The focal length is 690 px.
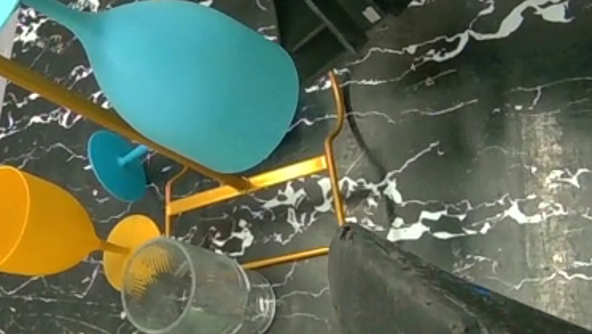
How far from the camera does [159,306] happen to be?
493 mm

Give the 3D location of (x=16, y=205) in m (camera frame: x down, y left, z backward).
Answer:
(0.033, 0.229, -0.536)

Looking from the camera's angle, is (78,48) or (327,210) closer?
(327,210)

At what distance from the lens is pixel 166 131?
1.148 ft

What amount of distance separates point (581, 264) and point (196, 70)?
27.4 centimetres

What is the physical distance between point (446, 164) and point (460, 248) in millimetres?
61

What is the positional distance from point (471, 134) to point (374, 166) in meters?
0.072

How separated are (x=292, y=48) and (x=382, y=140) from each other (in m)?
0.137

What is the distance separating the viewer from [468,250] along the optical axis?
0.497m

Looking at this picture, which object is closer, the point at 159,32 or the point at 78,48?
the point at 159,32

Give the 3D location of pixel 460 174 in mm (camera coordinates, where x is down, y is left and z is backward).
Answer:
(4, -109, -514)

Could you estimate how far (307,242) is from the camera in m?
0.556

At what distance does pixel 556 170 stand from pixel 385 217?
0.114 metres

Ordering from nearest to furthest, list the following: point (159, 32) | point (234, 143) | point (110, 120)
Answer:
point (159, 32)
point (234, 143)
point (110, 120)

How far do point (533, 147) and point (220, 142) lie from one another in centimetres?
23.3

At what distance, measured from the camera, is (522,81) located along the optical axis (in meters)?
0.512

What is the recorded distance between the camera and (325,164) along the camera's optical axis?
553 mm

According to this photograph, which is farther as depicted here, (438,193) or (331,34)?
(438,193)

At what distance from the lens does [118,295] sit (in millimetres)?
639

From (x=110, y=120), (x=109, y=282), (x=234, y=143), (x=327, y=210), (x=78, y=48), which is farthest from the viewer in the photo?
(x=78, y=48)

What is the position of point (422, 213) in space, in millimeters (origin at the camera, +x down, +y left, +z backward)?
(33, -85, -519)

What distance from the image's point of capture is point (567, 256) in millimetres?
469

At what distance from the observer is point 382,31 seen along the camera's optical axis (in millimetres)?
576
